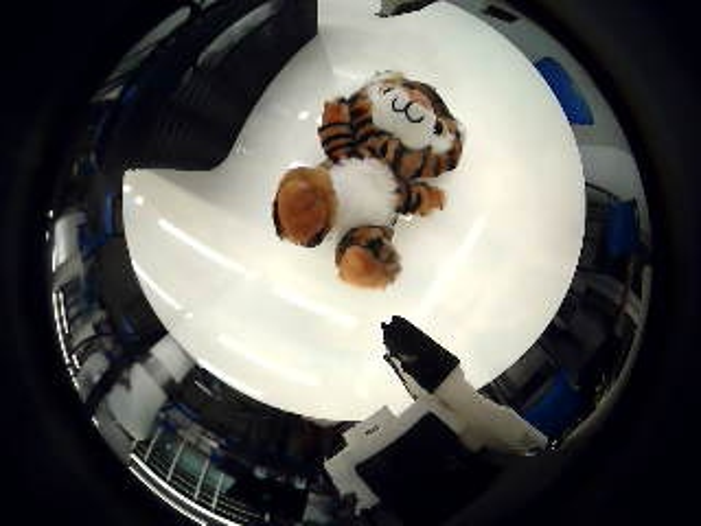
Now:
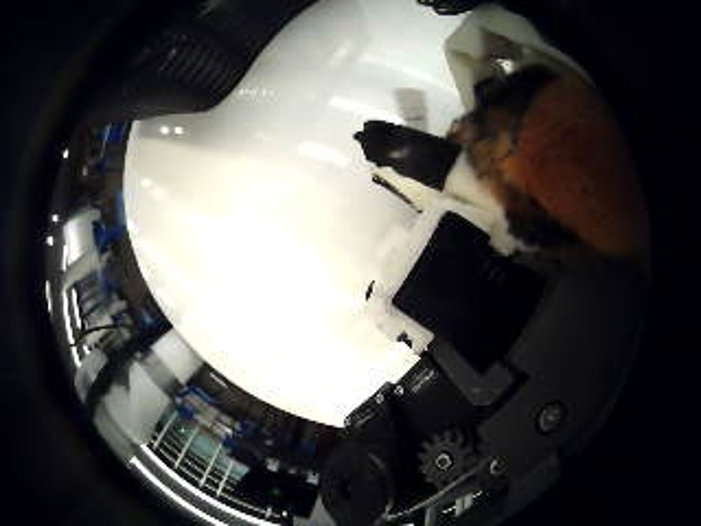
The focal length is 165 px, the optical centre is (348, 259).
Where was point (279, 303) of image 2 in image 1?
[262, 308]
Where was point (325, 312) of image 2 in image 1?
[291, 313]
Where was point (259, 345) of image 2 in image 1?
[247, 340]
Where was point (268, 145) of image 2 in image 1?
[254, 209]
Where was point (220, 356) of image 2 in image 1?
[218, 354]
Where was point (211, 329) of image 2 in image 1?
[208, 331]
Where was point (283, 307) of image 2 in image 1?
[265, 311]
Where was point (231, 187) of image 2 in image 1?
[230, 232]
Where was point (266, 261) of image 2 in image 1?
[254, 281]
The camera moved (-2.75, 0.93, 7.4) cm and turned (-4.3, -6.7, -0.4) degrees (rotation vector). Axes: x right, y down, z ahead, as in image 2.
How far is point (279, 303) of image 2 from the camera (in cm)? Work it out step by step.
Match in image 1: (262, 308)
Lens distortion: too large to triangulate
Estimated depth: about 12.6 cm
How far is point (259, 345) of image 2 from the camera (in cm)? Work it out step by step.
Match in image 1: (247, 340)
Lens distortion: too large to triangulate
Estimated depth: about 15.0 cm
